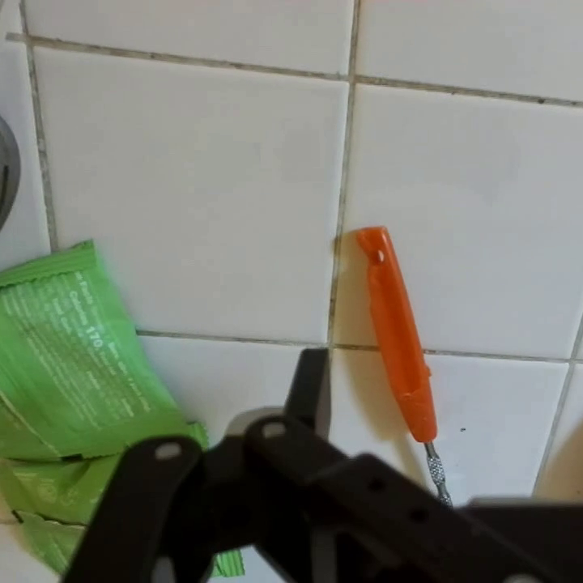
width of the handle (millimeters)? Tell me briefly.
18 millimeters, roughly.
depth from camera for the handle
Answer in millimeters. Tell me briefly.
249 millimeters.
